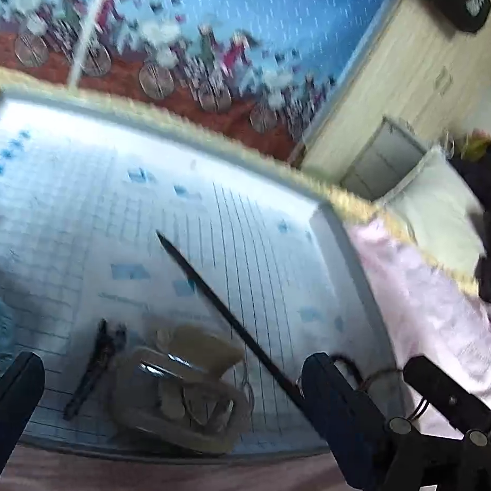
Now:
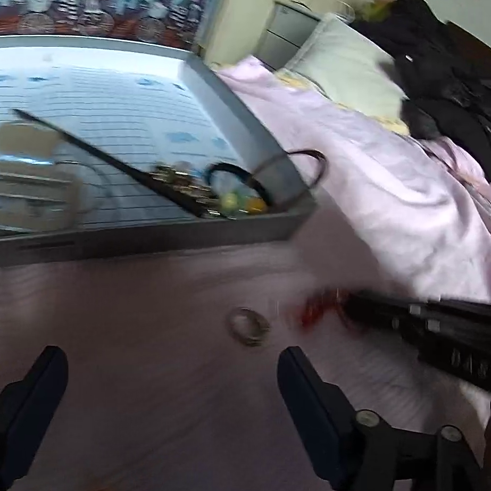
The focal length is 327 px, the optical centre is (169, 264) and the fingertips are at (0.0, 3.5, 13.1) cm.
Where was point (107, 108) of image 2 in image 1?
[251, 261]
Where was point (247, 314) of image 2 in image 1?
out of view
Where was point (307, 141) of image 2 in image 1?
[410, 341]
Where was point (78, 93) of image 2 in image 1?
[221, 227]
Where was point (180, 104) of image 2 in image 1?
[311, 265]
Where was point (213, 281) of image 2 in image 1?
[315, 484]
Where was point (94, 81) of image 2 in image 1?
[237, 214]
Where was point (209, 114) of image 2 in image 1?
[334, 283]
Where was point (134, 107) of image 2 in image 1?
[272, 262]
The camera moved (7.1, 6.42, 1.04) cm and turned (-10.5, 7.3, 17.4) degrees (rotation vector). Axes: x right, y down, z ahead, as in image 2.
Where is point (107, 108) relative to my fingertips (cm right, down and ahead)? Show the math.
Same point in image 1: (251, 261)
Lens distortion: too large to triangulate
Depth by eye ≈ 24.1 cm
Right of the camera ≈ -5.1 cm
Down from the camera ≈ -12.7 cm
Offset = (right, down, depth) − fingertips = (-5.1, -12.7, 24.1) − (0.0, 3.5, 13.1) = (-5.1, -16.2, 11.0) cm
Is that point where the fingertips would close? no
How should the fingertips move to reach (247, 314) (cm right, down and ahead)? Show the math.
Same point in image 1: out of view, so can't triangulate
Depth by eye ≈ 15.4 cm
Right of the camera = (x − centre x) × depth / focal length = (247 − 169) × 15.4 / 327 = 3.7 cm
Down from the camera = (y − centre y) × depth / focal length = (314 − 264) × 15.4 / 327 = 2.4 cm
Offset = (right, down, depth) − fingertips = (3.7, 2.4, 15.4) − (0.0, 3.5, 13.1) = (3.7, -1.1, 2.3) cm
Is that point where the fingertips would close? no
